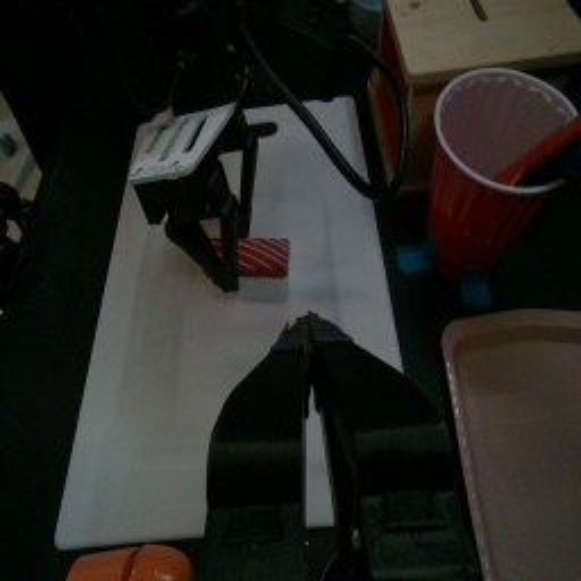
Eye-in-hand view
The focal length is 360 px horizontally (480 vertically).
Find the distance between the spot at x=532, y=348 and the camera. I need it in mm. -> 288 millimetres
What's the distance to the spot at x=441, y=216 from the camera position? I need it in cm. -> 28.6 centimetres
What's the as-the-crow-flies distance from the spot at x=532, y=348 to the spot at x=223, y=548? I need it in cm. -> 30.5 centimetres
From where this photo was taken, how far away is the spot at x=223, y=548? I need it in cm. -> 6.7 centimetres
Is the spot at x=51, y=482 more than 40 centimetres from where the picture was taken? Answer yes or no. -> No
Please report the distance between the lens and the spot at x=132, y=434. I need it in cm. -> 29.1 centimetres
